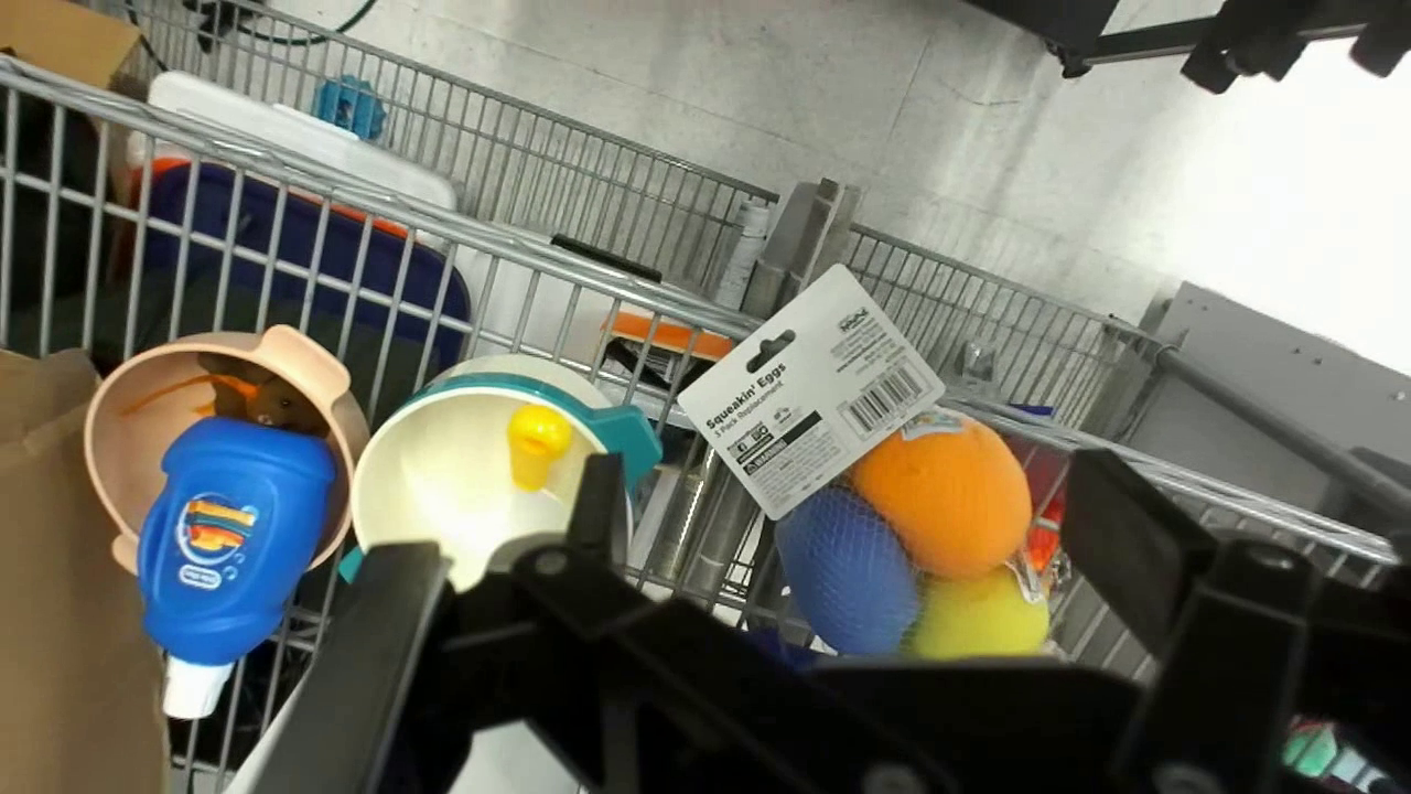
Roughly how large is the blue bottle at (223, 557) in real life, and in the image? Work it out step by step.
True size ≈ 12.9 cm
Edge pixels: (176, 717), (262, 426)
Size in the image = √((262 - 176)² + (717 - 426)²) = 303 px
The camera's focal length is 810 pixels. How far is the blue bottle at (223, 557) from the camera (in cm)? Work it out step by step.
Distance = focal length · true size / size in the image = 810 · 12.9 / 303 = 34.5 cm
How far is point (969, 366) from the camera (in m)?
0.989
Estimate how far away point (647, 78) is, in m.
1.023
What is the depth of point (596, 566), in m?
0.114
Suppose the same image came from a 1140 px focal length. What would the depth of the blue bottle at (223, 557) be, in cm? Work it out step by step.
Distance = focal length · true size / size in the image = 1140 · 12.9 / 303 = 48.5 cm
